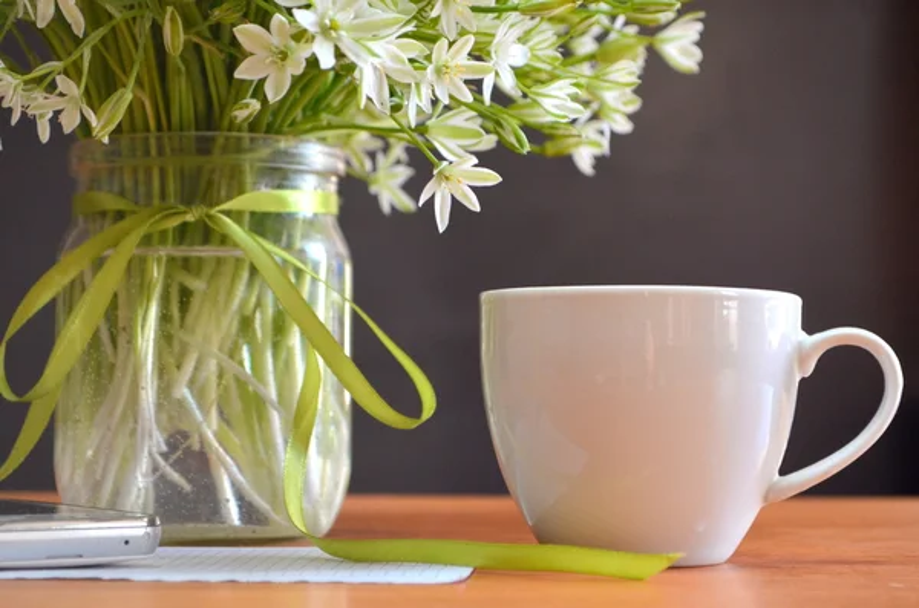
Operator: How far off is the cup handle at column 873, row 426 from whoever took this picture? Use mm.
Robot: Approximately 557 millimetres.
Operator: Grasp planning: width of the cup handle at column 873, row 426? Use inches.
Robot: Around 1.2 inches across.
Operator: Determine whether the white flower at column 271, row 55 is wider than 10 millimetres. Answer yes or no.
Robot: Yes
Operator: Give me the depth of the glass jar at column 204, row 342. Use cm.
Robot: Its depth is about 59.5 centimetres.
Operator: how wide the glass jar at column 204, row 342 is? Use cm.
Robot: The glass jar at column 204, row 342: about 9.2 centimetres.
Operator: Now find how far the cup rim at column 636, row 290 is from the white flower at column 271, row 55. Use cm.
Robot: Around 12.5 centimetres.
